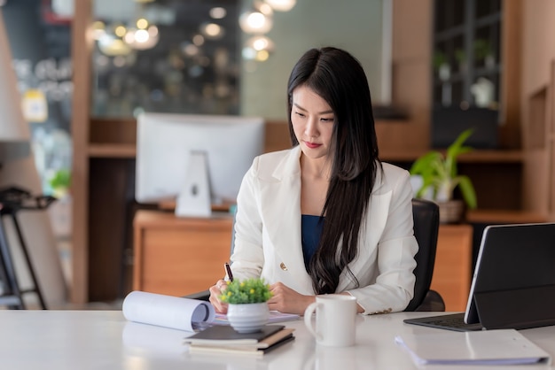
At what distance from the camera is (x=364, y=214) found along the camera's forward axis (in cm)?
222

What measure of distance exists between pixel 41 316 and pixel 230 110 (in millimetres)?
6479

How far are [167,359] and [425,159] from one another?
3.30m

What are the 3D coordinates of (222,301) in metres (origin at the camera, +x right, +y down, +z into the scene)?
(-0.12, 0.26, 1.80)

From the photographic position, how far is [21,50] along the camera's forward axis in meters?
10.7

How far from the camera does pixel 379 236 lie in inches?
86.0

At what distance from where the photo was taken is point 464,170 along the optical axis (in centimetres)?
642

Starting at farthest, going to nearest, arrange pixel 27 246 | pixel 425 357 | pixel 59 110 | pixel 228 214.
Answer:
pixel 59 110
pixel 27 246
pixel 228 214
pixel 425 357

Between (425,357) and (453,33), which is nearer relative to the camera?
(425,357)

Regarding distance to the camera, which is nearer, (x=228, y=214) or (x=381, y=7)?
(x=228, y=214)

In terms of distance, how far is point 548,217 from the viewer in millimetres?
5059

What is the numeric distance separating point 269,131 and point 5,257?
2482 millimetres

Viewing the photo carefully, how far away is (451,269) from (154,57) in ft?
15.3

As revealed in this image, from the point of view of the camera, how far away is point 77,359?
4.94ft

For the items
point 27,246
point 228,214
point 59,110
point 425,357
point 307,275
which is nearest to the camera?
point 425,357

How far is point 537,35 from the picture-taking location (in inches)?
222

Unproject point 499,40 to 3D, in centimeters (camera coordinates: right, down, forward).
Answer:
(190, -124, 692)

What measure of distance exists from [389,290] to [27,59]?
946cm

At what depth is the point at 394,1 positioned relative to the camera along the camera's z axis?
690 cm

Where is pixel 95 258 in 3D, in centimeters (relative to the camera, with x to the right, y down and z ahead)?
(-143, 58, 633)

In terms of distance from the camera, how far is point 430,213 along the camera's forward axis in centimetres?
248

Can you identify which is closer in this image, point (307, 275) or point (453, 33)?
point (307, 275)

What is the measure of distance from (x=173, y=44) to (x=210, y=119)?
3.83 meters
